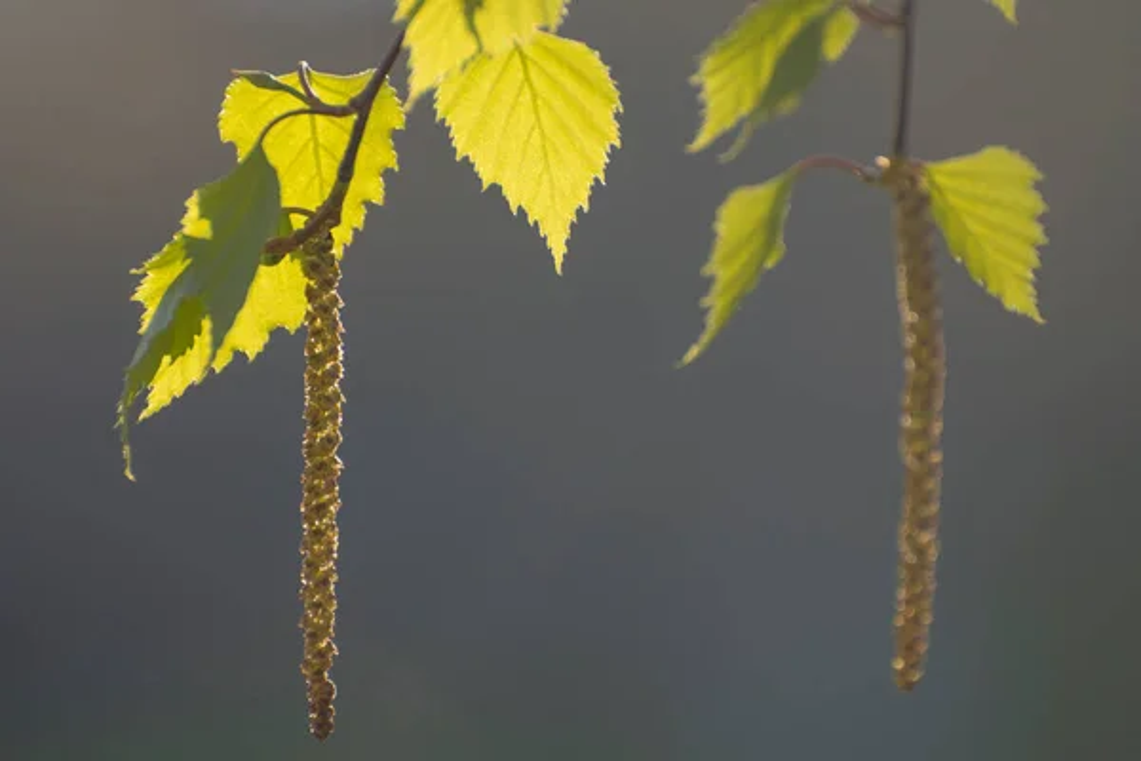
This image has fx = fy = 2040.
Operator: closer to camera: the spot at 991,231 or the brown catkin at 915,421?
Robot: The brown catkin at 915,421 is the nearer one.
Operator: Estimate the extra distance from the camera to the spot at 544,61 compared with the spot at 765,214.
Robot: Around 2.6 inches deeper.
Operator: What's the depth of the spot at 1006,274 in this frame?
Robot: 10.3 inches from the camera.
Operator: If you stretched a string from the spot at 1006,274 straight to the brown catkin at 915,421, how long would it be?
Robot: Somewhere around 1.9 inches.
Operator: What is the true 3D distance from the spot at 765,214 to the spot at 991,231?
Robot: Approximately 1.4 inches.
